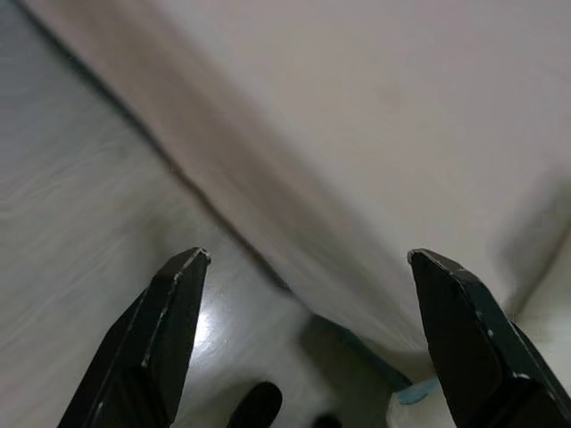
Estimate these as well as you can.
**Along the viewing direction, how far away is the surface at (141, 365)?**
Depth: 6.5 cm.

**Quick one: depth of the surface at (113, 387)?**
Roughly 6.3 cm.

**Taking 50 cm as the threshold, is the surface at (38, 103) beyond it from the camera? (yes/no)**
yes

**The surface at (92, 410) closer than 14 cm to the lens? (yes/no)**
yes

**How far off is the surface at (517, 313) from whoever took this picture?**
Its depth is about 28.0 cm.

